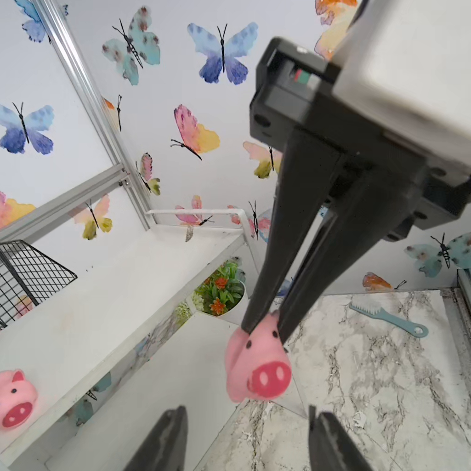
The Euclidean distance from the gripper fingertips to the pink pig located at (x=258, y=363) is 0.8 inches.
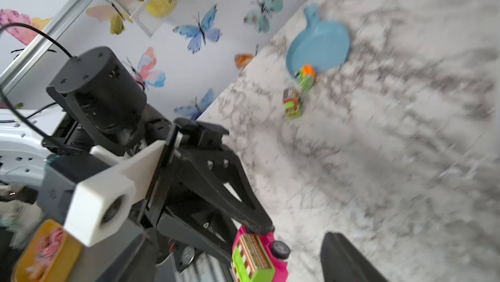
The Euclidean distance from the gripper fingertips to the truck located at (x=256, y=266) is 2.6 inches.
